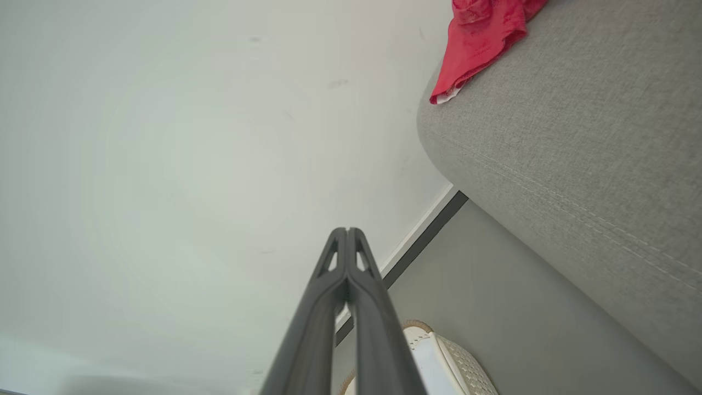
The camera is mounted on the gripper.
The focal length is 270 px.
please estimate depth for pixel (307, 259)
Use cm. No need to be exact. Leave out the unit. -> 71
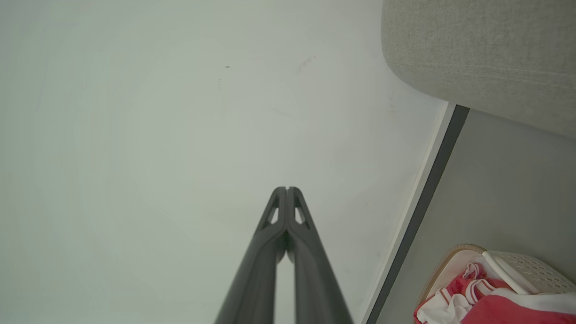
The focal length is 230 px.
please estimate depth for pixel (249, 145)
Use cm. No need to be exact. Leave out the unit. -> 58
